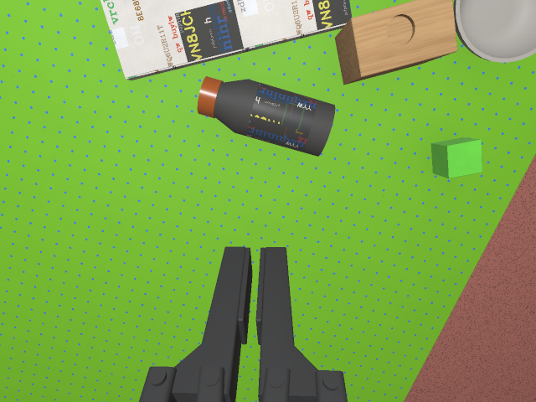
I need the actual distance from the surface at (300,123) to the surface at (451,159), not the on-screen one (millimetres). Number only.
132
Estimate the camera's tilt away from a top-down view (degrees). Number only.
15
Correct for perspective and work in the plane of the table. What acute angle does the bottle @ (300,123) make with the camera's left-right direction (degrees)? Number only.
16
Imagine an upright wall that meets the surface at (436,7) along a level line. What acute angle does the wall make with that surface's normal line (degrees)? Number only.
0
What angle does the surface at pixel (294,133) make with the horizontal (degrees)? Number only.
24
